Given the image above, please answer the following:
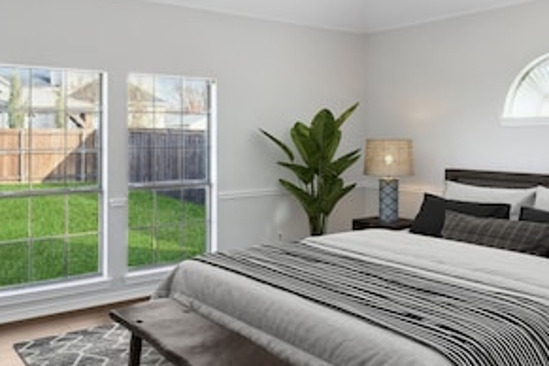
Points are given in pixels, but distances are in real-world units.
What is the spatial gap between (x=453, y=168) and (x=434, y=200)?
898 mm

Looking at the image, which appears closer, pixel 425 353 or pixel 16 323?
pixel 425 353

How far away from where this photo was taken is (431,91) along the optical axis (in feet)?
18.9

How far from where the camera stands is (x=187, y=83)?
18.1 ft

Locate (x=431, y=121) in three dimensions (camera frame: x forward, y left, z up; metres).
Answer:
(5.79, -1.60, 0.63)

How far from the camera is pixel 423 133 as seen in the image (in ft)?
19.3

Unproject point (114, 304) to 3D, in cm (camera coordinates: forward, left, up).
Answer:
(513, 135, -102)

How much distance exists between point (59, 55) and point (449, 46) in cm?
355

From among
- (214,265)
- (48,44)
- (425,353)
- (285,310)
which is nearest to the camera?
(425,353)

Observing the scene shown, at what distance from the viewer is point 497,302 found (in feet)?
9.15

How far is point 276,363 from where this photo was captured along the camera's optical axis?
265 centimetres

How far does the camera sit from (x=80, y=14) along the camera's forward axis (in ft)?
15.6

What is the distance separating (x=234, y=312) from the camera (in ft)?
10.6

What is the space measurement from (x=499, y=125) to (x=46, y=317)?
13.6 feet

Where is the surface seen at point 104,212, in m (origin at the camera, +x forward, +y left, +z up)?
(5.09, 1.43, -0.23)

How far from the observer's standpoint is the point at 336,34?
631cm

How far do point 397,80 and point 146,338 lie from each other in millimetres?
4156

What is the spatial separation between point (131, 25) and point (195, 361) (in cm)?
330

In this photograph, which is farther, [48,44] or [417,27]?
[417,27]

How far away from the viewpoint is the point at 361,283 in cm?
320

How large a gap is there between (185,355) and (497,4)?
161 inches

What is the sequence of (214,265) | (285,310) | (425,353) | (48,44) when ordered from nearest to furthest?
1. (425,353)
2. (285,310)
3. (214,265)
4. (48,44)

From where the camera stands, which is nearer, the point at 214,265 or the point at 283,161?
the point at 214,265
